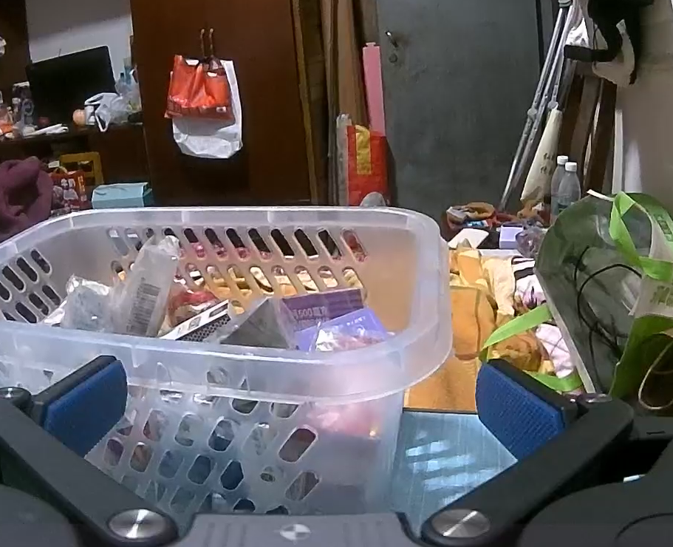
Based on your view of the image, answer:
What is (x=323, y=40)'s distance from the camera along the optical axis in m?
2.382

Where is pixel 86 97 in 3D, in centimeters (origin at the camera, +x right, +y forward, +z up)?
(-134.0, 263.9, 93.5)

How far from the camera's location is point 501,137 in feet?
8.022

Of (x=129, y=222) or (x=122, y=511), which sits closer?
(x=122, y=511)

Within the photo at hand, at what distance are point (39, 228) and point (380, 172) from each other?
222.6 centimetres

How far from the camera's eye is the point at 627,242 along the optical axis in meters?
0.591

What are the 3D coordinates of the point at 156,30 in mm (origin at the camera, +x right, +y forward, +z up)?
(-800, 2207, 1082)

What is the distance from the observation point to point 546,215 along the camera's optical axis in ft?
5.009

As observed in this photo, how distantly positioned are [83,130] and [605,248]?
248.6cm

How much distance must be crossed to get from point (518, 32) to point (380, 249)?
235.0cm

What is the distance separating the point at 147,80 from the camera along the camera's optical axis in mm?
2304

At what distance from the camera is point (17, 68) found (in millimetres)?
2759

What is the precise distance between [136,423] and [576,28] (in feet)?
4.220

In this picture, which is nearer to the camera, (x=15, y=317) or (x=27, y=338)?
(x=27, y=338)

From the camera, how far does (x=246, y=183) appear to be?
2.402 meters

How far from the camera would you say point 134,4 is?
2171 mm

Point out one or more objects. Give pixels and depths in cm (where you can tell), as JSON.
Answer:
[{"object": "light blue table", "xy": [447, 452], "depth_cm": 31.6}, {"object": "purple box", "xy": [329, 311], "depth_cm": 32.0}, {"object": "green bag", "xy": [620, 278], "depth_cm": 84.5}, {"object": "clear perforated plastic basket", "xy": [428, 300]}]

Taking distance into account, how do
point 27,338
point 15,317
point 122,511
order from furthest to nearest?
point 15,317 > point 27,338 > point 122,511
